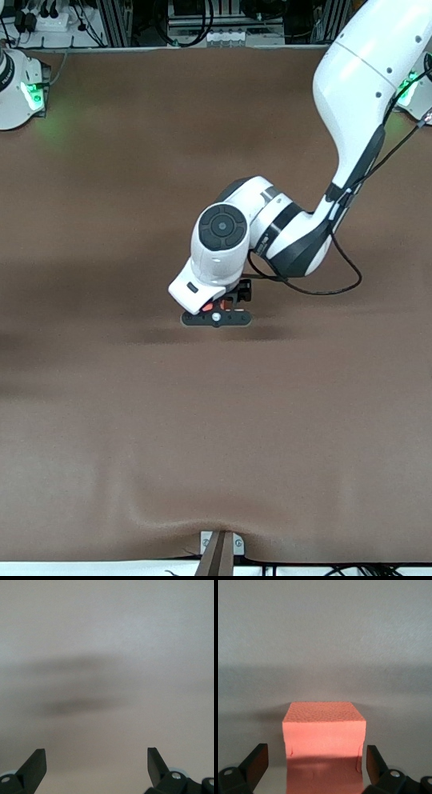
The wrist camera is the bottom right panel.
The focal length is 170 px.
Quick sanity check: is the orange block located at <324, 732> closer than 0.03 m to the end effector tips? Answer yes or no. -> No
